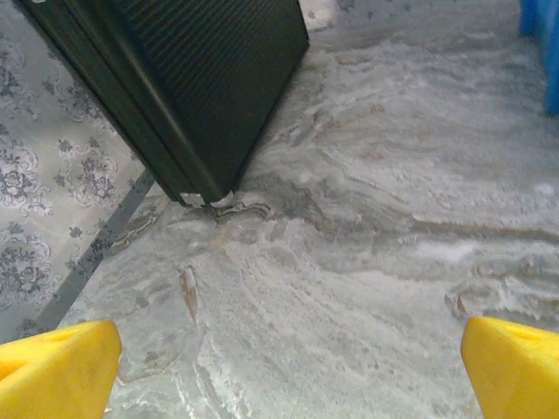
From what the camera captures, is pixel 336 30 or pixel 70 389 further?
pixel 336 30

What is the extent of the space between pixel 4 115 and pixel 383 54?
1.298 ft

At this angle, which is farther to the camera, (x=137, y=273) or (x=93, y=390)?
(x=137, y=273)

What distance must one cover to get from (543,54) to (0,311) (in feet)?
1.73

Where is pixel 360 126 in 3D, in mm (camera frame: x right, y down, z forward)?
(75, -82, 335)

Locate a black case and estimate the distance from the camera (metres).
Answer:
[193,78], 0.257 metres

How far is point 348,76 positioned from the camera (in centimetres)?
40.5

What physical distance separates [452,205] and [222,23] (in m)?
0.23

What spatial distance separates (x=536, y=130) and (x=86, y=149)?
0.42 meters

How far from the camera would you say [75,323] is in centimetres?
28.1

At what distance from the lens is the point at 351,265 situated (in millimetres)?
236

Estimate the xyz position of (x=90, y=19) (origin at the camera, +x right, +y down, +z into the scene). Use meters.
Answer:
(-0.107, -0.106, 0.188)

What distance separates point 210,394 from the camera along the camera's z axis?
0.21 m

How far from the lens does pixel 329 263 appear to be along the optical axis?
244mm

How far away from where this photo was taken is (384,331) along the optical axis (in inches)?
7.90

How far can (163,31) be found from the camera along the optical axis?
0.23 metres

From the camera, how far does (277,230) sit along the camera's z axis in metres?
0.28
